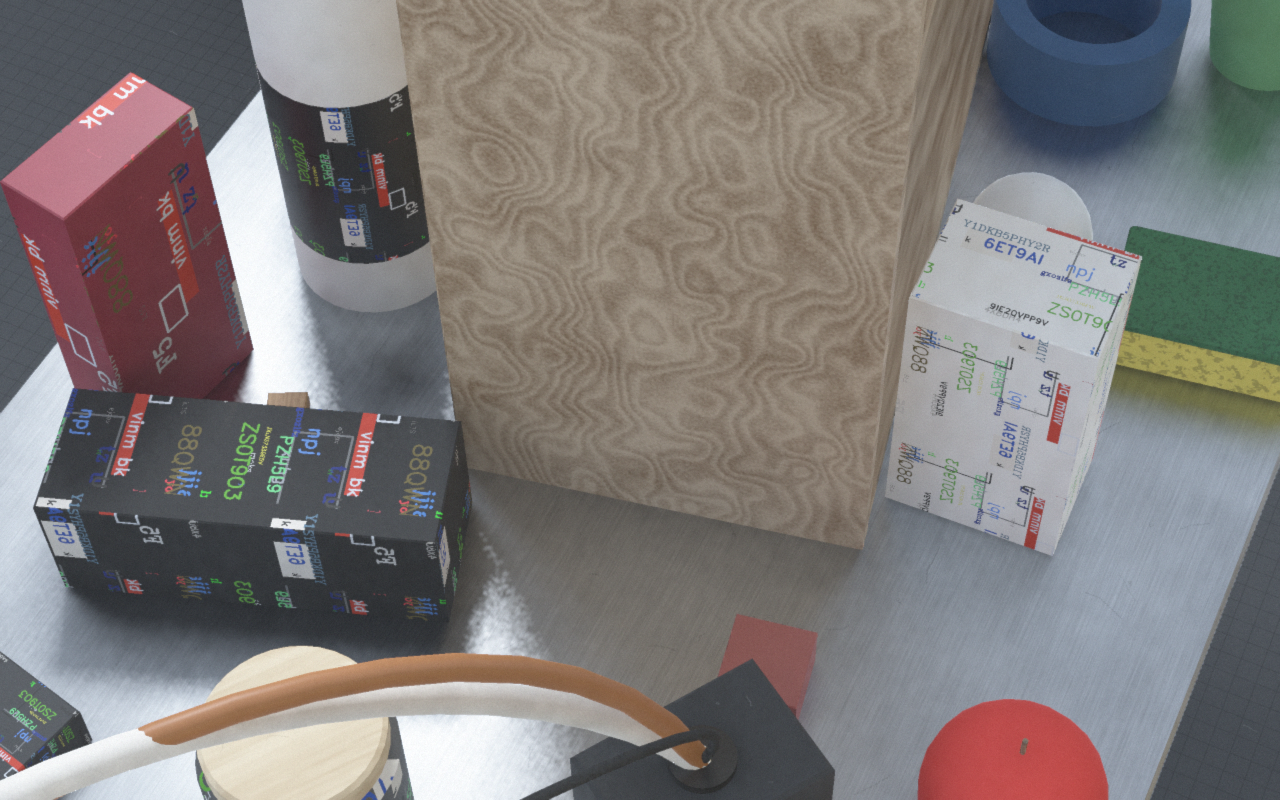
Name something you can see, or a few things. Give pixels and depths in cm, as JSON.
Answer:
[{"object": "box", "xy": [257, 504], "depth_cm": 105.2}]

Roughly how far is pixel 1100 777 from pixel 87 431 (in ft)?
1.615

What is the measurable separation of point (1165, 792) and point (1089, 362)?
0.810 meters

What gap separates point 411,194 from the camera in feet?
3.771

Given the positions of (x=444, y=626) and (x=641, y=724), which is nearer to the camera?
(x=641, y=724)

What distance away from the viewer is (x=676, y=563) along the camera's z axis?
1112mm

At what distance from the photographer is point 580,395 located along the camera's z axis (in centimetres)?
107.3

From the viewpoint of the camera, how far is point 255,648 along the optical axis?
108.8 cm

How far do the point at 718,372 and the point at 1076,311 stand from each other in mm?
161

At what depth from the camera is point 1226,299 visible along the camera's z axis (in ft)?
3.804

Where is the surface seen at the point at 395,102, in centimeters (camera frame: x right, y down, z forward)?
(-11.7, -14.3, 109.5)

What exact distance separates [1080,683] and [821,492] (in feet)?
0.493

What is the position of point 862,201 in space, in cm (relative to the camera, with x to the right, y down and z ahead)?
(8.9, -8.0, 91.6)

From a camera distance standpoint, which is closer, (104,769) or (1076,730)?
(104,769)

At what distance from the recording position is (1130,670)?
1.072 metres

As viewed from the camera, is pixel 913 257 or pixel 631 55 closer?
pixel 631 55

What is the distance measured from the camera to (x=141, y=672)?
42.56 inches

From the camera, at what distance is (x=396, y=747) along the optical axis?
94.2cm
